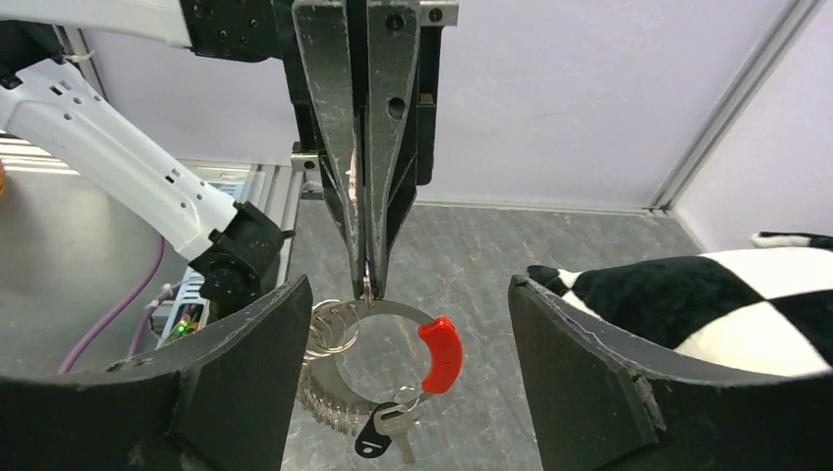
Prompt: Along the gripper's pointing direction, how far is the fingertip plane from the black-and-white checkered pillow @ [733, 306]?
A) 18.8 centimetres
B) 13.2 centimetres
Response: B

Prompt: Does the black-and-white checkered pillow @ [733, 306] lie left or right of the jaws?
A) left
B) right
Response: B

